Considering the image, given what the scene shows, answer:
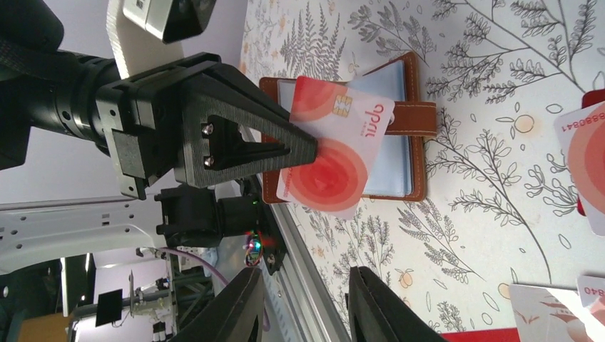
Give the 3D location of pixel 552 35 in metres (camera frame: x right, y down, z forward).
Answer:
(0.115, -0.064, 0.140)

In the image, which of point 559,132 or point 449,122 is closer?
point 559,132

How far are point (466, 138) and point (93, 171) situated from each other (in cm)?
71.9

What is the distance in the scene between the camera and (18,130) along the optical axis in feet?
0.670

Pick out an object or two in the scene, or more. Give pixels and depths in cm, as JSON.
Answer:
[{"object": "held card", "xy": [335, 142], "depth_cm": 17.6}]

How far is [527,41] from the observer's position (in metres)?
0.149

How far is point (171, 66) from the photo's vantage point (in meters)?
0.179

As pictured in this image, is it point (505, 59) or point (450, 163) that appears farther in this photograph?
point (450, 163)

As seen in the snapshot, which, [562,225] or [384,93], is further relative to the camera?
[384,93]

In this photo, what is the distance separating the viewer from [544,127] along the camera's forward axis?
0.145 m

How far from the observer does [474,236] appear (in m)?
0.179

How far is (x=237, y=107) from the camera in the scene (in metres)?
0.165

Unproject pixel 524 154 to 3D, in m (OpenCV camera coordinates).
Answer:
(0.111, -0.010, 0.153)

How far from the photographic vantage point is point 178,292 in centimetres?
337.3

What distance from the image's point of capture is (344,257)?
0.992 feet

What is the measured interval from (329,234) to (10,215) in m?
0.373

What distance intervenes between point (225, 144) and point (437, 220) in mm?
147

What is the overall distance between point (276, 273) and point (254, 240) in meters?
0.077
